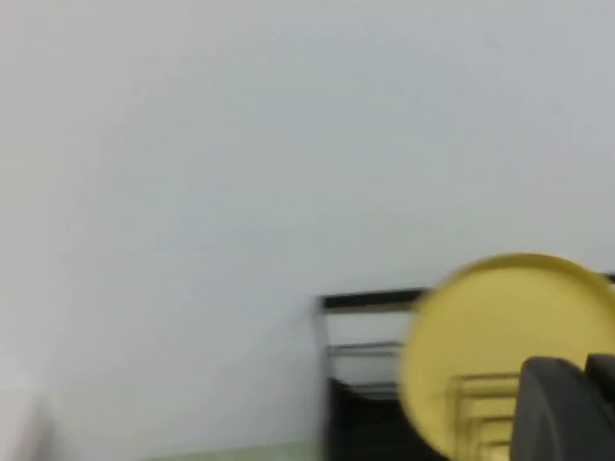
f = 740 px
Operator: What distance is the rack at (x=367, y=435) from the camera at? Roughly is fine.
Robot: 73 centimeters.
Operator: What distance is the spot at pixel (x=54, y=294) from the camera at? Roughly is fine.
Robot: 69 centimeters.
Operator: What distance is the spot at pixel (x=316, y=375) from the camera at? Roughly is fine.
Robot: 75 centimeters.
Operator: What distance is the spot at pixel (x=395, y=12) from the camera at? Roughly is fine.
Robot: 63 centimeters.
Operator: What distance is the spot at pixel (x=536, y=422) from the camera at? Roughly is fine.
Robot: 10 centimeters.
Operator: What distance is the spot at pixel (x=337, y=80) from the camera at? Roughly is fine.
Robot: 65 centimeters.
